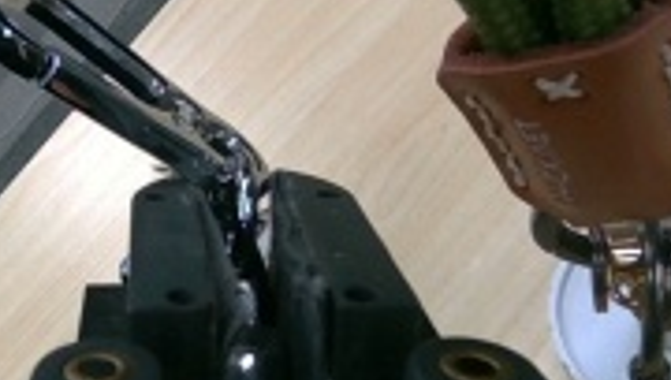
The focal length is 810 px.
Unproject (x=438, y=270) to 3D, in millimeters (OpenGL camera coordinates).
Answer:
(28, -23, -241)

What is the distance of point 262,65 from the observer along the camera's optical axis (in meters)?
0.319

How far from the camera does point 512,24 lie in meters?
0.088

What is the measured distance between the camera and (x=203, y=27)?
1.140ft

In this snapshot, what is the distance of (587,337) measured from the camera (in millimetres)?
202

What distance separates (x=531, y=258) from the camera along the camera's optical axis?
0.232m

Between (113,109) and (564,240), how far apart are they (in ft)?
0.233

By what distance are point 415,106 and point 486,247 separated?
0.195 ft

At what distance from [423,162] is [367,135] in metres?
0.024

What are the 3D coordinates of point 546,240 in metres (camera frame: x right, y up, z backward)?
(0.030, -0.007, -0.129)

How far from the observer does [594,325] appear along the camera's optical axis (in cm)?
20.2

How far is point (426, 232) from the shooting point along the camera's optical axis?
0.249 metres

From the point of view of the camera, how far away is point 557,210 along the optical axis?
11.4 centimetres

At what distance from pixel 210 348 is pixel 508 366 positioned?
0.088ft

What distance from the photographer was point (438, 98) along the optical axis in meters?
0.273

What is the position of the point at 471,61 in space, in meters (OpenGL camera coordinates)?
(0.014, 0.014, -0.094)

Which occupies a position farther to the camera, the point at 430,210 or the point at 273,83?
the point at 273,83

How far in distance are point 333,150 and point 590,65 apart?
0.632 ft
